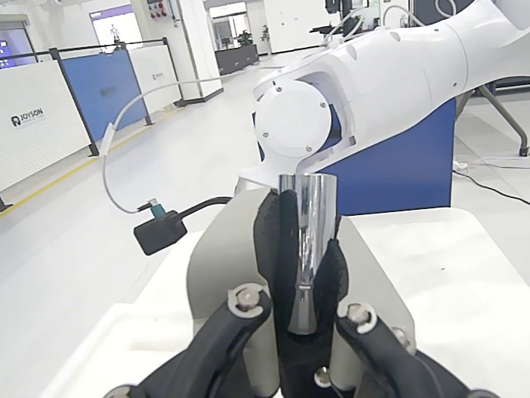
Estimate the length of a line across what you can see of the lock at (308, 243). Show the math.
Actual span: about 4.9 cm
Opposite edges: (307, 173), (310, 333)
Span in the image = sqrt((310 - 307)^2 + (333 - 173)^2) = 160 px
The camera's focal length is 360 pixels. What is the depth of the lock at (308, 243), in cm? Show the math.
Depth = focal length * actual span / span in the image = 360 * 4.9 / 160 = 11.0 cm
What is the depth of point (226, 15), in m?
7.05
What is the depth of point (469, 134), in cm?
293.0
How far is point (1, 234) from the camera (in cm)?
249.4
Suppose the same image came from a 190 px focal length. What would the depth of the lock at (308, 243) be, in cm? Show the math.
Depth = focal length * actual span / span in the image = 190 * 4.9 / 160 = 5.8 cm
